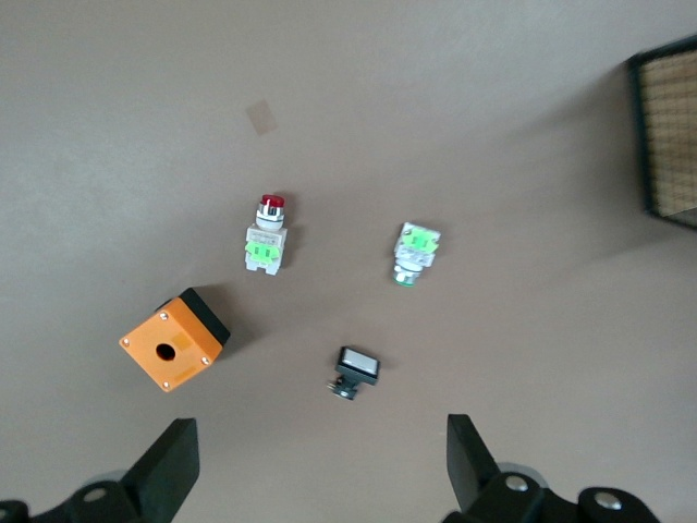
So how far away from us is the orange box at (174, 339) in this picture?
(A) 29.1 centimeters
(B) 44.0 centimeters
(B)
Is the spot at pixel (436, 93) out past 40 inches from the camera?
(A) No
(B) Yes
(A)
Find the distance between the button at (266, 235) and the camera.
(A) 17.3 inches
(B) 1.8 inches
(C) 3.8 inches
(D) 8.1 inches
(A)
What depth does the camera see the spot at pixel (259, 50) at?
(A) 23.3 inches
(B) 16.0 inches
(B)
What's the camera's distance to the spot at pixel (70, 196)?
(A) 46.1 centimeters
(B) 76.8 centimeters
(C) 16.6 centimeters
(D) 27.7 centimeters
(A)
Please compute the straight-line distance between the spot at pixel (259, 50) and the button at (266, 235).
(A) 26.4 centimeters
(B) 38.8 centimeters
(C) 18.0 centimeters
(C)
